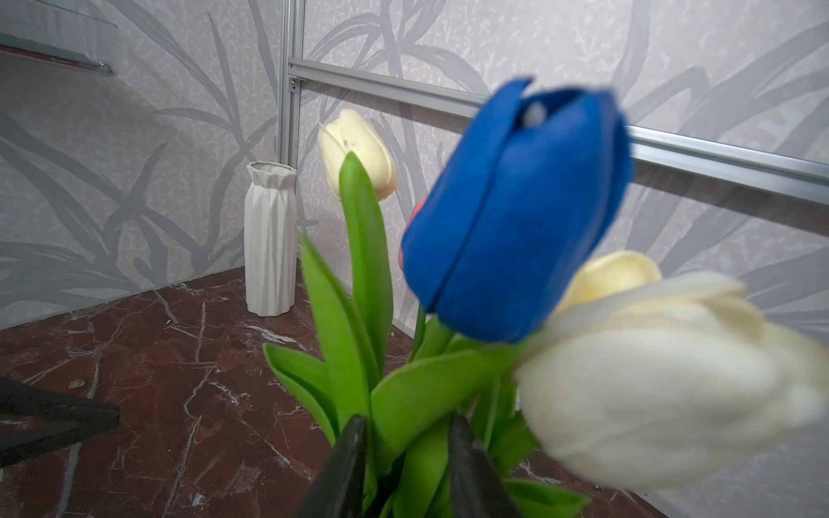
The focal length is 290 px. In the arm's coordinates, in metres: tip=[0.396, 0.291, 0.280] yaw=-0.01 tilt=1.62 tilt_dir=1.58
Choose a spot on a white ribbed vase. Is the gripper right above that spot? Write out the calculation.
White ribbed vase: pixel (268, 241)
Where the gripper would land: (400, 427)
Error right in the picture ≈ -0.193 m
Error up in the picture ≈ 0.372 m
Picture right, in the arm's axes = (cos(yaw), sin(yaw)) = (cos(-0.01), sin(-0.01)) = (1.000, -0.010)
Picture up, in the arm's axes = (-sin(yaw), cos(yaw)) = (0.010, 1.000)
Move = error right * picture right + error up * picture up = -0.193 * (1.000, -0.010) + 0.372 * (0.010, 1.000) = (-0.189, 0.374) m
Target = tip + move = (0.396, 0.291) + (-0.189, 0.374) = (0.207, 0.665) m
Distance to move = sqrt((-0.189)^2 + 0.374^2) = 0.419 m
Lined up (within 0.02 m)? 0.419 >= 0.02, so no
